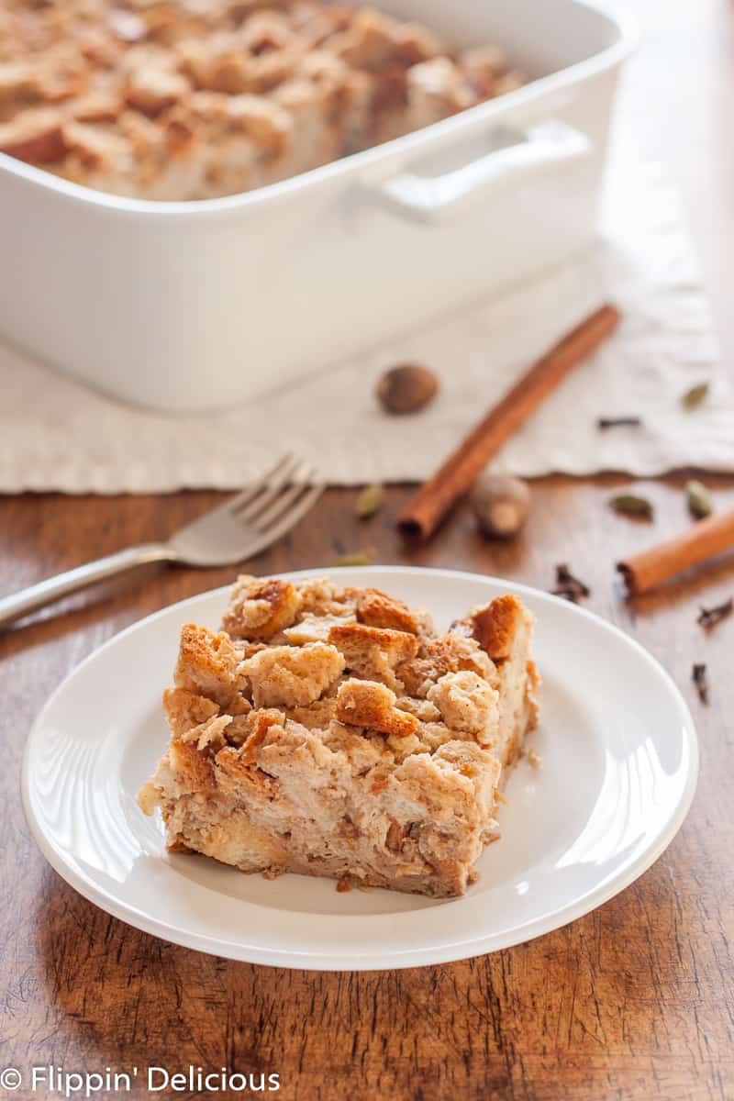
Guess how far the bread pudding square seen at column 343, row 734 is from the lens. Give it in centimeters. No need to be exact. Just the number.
46

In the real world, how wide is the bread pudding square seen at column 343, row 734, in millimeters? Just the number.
86

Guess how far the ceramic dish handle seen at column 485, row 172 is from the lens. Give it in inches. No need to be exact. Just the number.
25

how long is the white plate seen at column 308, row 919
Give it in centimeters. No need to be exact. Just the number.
16

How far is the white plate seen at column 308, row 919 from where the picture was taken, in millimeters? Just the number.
454

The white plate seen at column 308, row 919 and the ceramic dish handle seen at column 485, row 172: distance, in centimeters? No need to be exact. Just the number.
27

